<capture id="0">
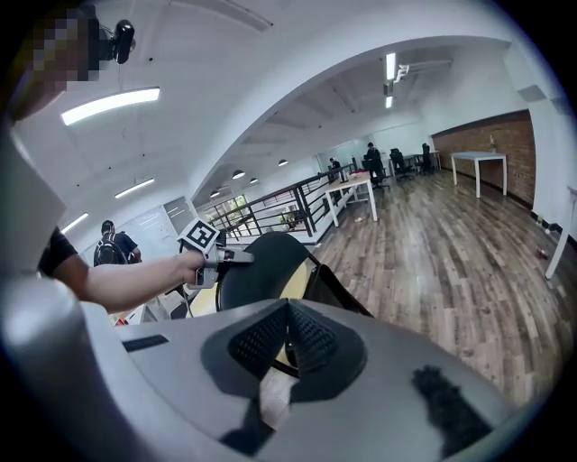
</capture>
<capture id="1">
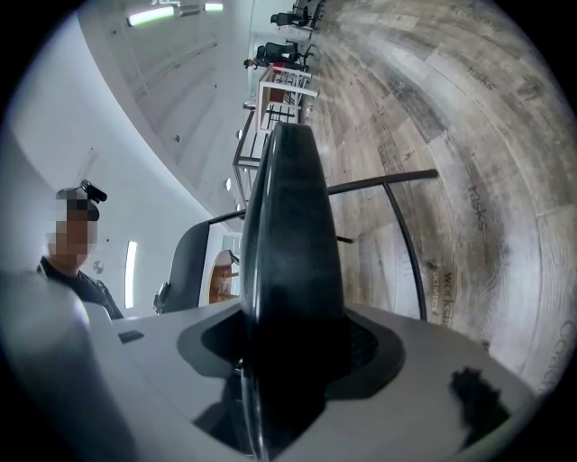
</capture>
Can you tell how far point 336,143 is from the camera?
I'd say 0.81 meters.
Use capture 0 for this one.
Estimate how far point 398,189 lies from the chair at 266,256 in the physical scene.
About 4.19 meters apart.
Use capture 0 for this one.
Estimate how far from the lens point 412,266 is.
Close to 1.02 meters.
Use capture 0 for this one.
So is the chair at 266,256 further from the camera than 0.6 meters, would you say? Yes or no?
no
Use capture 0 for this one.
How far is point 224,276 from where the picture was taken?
The depth is 0.31 meters.
